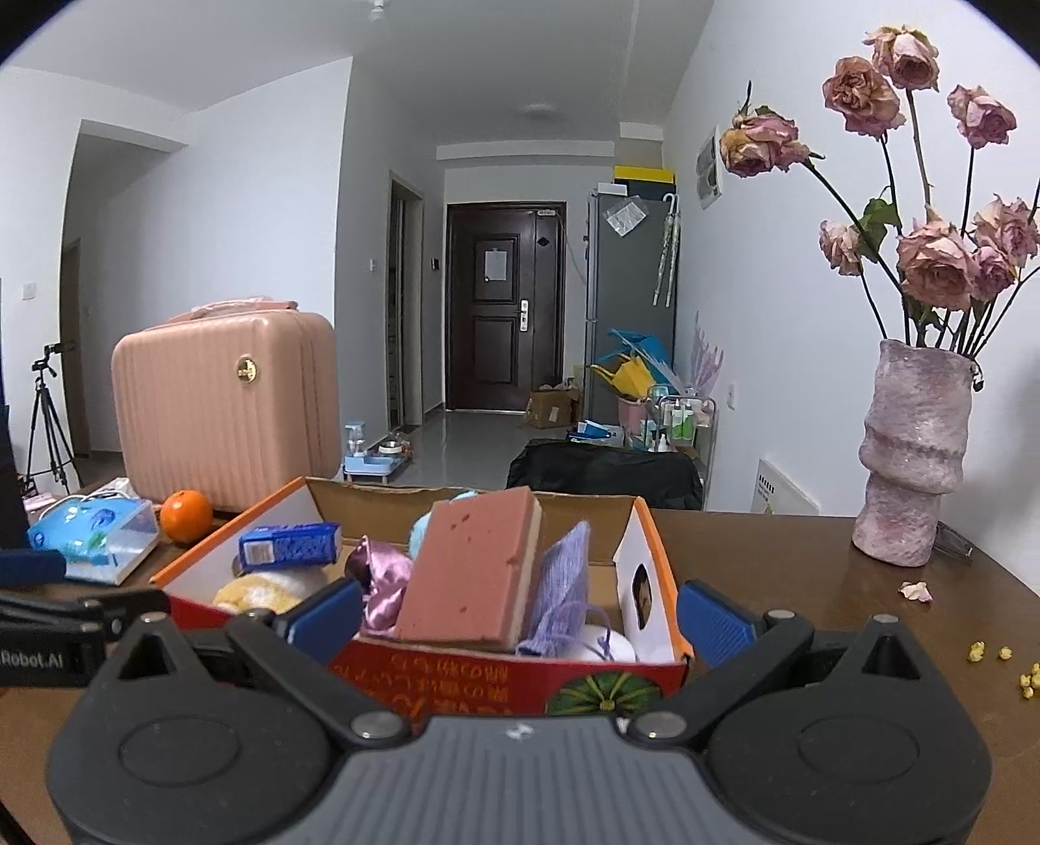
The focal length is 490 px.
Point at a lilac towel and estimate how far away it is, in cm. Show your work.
Pixel: (561, 602)
Endpoints: (539, 583), (588, 597)
Apparent size = sqrt((588 - 539)**2 + (597 - 583)**2) = 51 px
True size ~ 3.0 cm
Depth = focal length * true size / apparent size = 490 * 3.0 / 51 = 28.8 cm
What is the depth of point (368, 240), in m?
2.81
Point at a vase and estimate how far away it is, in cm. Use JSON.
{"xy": [915, 441], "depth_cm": 36.4}
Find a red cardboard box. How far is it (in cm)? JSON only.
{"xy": [420, 682], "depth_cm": 22.2}
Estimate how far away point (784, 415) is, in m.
1.23
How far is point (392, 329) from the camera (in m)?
3.55
